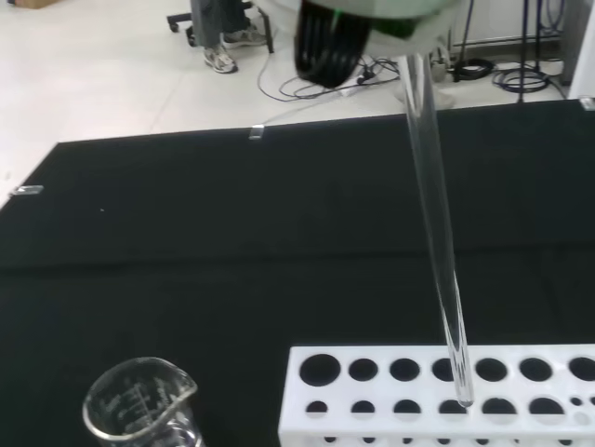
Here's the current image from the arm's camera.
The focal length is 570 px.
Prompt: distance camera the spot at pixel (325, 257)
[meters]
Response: 0.634 m

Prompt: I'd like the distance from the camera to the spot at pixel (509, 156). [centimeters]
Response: 75.2 cm

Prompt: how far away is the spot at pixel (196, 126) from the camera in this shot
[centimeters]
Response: 273.5 cm

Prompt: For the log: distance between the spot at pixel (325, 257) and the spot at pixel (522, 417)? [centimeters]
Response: 30.7 cm

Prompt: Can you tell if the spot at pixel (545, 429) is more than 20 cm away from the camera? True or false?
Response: true

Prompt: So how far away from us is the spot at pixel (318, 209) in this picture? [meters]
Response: 0.709 m

